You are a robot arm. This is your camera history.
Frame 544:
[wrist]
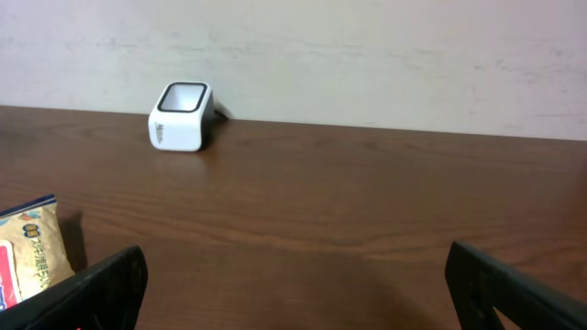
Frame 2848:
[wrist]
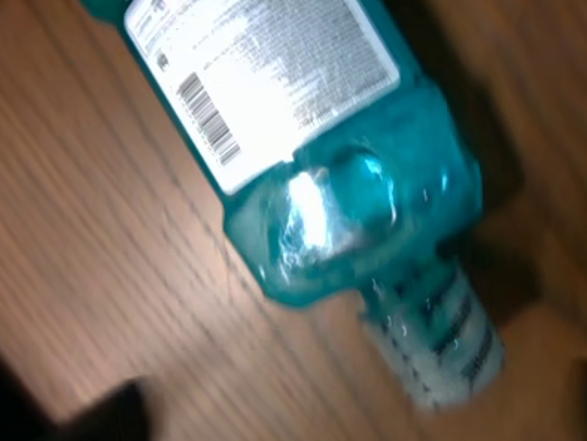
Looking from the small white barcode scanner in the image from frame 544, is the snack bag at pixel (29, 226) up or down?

down

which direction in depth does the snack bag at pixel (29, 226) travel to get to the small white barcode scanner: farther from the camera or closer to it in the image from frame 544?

farther

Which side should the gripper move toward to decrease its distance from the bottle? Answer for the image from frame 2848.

left

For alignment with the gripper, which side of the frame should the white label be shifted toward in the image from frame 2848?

right

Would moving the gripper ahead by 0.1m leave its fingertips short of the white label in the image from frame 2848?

no

